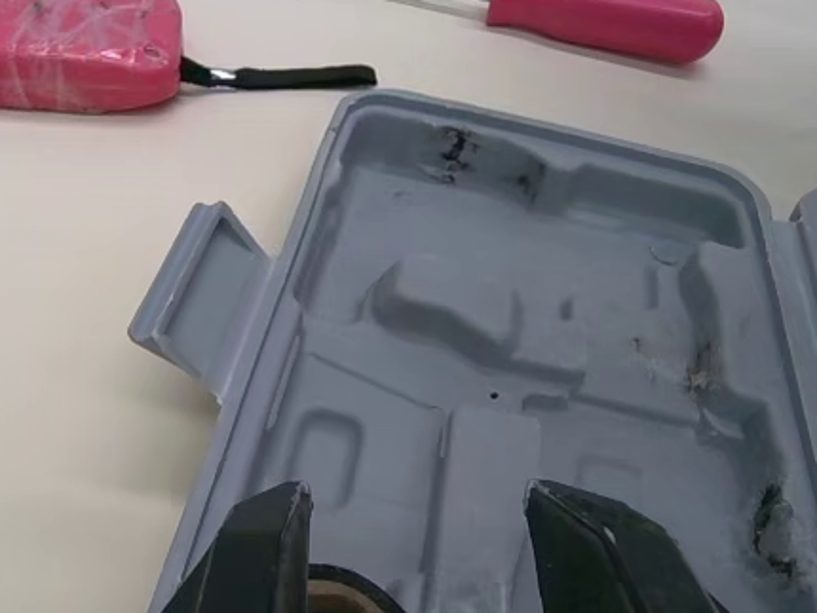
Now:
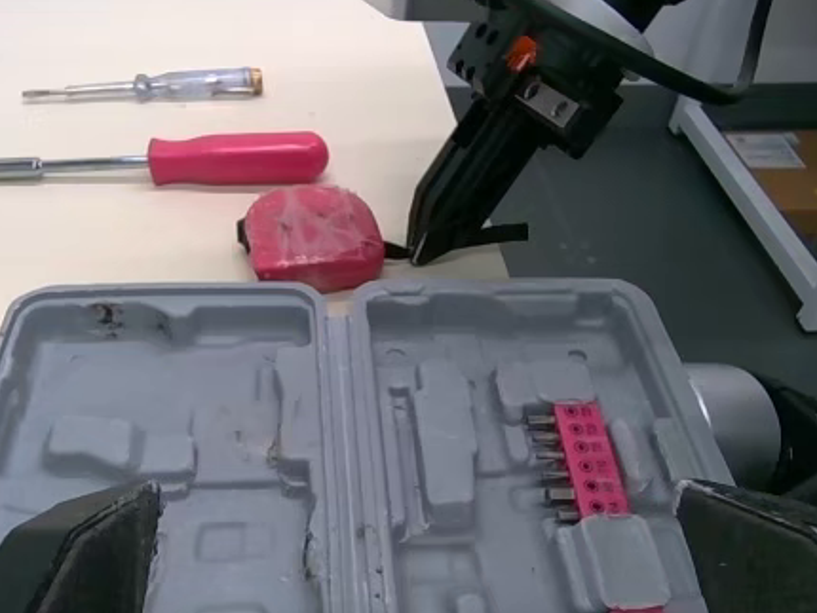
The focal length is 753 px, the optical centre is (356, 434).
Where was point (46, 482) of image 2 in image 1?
[375, 339]
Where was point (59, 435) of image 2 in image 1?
[407, 278]
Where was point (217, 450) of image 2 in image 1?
[610, 358]
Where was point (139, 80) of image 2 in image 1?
out of view
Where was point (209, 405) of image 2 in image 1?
[591, 295]
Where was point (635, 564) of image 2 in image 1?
out of view
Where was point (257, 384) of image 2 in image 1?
[652, 285]
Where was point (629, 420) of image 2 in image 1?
out of view
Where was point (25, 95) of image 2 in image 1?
out of view
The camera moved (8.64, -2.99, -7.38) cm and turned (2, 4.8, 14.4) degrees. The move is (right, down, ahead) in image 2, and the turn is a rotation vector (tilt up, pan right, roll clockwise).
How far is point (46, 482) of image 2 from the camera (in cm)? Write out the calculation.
In image 1: (375, 339)
Lens distortion: small
With the camera's turn undone = (375, 339) rotated by (-2, -4.8, -14.4) degrees = (292, 371)
Parallax in x = 292 - 46 = 246 px
Pixels from centre = 292 - 356 = -64 px
Depth = (focal length * move right - pixels from centre * move ahead) / parallax = (753 * 8.64 - (-64) * (-7.38)) / 246 = (6505.92 - 472.32) / 246 = 6033.6 / 246 = 24.5 cm
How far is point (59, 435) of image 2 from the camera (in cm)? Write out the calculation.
In image 1: (407, 278)
Lens distortion: small
With the camera's turn undone = (407, 278) rotated by (-2, -4.8, -14.4) degrees = (308, 305)
Parallax in x = 308 - 59 = 249 px
Pixels from centre = 308 - 356 = -48 px
Depth = (focal length * move right - pixels from centre * move ahead) / parallax = (753 * 8.64 - (-48) * (-7.38)) / 249 = (6505.92 - 354.24) / 249 = 6151.68 / 249 = 24.7 cm
